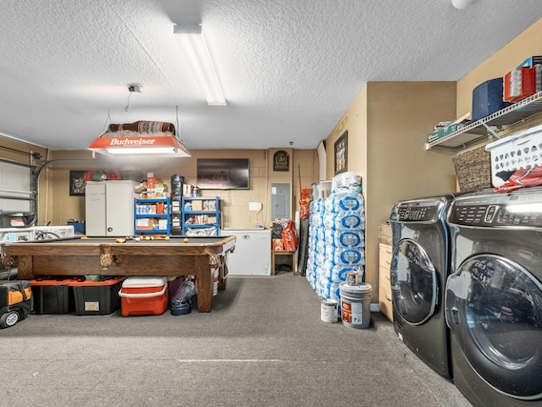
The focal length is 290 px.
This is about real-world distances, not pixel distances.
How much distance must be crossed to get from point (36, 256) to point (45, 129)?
9.09 feet

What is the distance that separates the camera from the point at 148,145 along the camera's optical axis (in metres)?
3.22

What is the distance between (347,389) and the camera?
1.76 metres

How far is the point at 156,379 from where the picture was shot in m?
1.85

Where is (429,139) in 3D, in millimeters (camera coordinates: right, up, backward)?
(1688, 682, -3088)

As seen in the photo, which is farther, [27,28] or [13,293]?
[13,293]

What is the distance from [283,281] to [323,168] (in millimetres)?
2381

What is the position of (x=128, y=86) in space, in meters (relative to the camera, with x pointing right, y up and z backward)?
(-1.62, 1.33, -3.23)

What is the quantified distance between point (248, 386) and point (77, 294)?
2.29 metres

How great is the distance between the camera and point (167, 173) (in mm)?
6333

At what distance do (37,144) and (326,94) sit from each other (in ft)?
19.7

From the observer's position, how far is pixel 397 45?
2472 mm

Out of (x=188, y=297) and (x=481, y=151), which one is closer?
(x=481, y=151)

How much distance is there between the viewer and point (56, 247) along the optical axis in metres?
2.97

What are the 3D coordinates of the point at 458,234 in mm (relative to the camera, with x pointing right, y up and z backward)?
(1000, -168, -1544)

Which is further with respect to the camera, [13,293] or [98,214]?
[98,214]

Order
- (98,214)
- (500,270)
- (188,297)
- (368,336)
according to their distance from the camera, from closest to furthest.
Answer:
1. (500,270)
2. (368,336)
3. (188,297)
4. (98,214)

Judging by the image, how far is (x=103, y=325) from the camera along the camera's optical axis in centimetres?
277

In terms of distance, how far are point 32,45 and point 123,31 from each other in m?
0.87

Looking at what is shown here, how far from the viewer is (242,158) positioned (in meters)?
6.26

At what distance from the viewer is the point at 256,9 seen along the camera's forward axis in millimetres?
2015

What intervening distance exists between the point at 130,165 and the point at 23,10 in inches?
180

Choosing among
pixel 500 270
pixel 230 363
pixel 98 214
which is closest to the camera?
pixel 500 270
